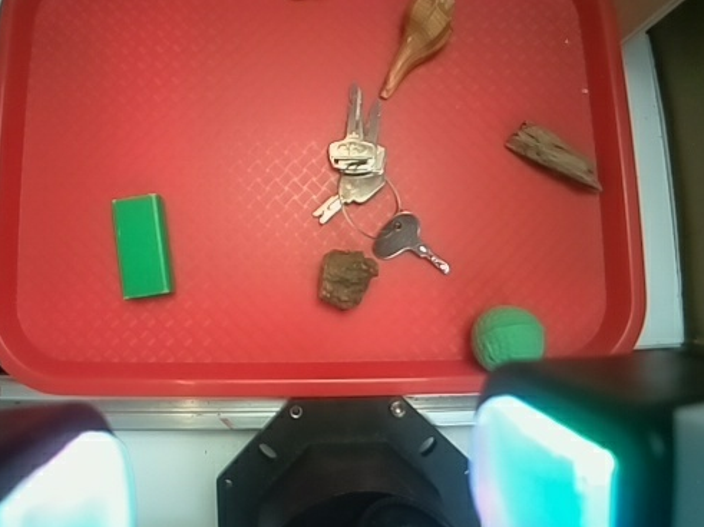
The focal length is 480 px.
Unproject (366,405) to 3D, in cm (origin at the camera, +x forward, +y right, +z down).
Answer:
(28.4, 0.9, 8.5)

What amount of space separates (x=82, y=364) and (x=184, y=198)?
0.405ft

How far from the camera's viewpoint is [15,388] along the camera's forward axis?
27.5 centimetres

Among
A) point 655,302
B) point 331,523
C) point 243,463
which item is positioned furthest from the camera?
point 655,302

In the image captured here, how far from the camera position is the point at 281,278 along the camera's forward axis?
0.30 meters

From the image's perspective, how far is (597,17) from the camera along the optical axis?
0.33 meters

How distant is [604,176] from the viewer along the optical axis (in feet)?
1.06

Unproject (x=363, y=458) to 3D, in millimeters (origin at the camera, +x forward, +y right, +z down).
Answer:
(252, 7, 104)

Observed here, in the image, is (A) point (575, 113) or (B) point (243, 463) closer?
(B) point (243, 463)

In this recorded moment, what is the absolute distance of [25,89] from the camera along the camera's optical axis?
291mm

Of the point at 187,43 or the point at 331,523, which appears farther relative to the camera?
the point at 187,43

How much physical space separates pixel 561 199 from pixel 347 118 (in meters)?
0.15

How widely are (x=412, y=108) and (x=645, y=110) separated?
172 millimetres

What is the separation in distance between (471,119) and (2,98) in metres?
0.31

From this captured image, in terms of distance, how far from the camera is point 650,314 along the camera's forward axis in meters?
0.33

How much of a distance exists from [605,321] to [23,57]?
0.43m

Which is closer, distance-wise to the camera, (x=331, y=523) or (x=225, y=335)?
(x=331, y=523)

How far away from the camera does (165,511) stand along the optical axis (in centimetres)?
28.0

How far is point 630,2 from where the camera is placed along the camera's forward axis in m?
0.31

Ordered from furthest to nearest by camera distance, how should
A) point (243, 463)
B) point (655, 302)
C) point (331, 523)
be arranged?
point (655, 302) → point (243, 463) → point (331, 523)

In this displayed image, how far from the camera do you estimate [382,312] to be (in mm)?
304

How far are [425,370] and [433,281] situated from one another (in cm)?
5.7

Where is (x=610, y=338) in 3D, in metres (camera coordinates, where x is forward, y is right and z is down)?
(0.312, 0.167, 0.048)
